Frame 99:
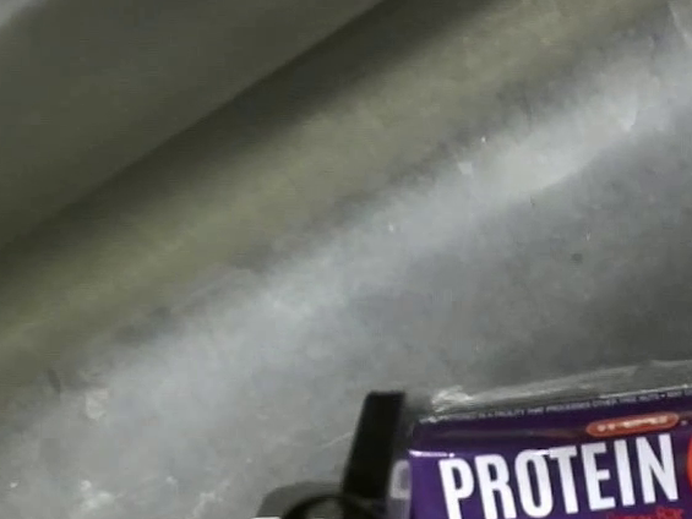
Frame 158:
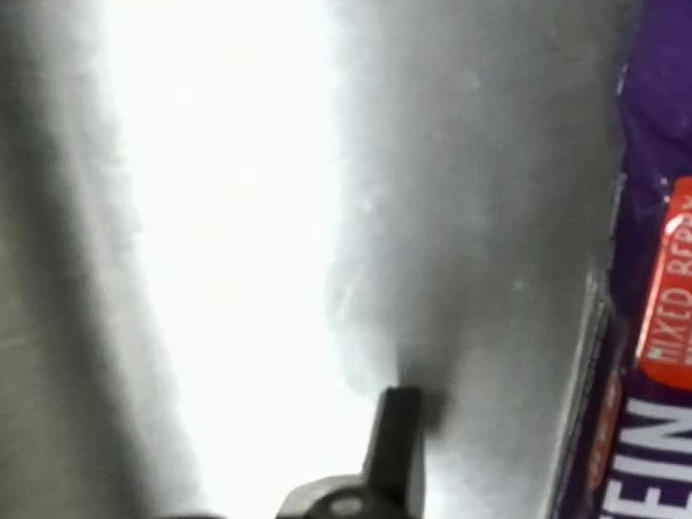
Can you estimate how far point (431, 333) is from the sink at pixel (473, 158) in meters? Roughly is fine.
Approximately 0.03 m

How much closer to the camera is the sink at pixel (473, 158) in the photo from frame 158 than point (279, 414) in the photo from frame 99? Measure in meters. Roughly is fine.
0.08 m

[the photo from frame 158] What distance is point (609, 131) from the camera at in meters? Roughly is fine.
Approximately 0.16 m

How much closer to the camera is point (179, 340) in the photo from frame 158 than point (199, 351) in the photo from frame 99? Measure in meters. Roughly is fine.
0.07 m

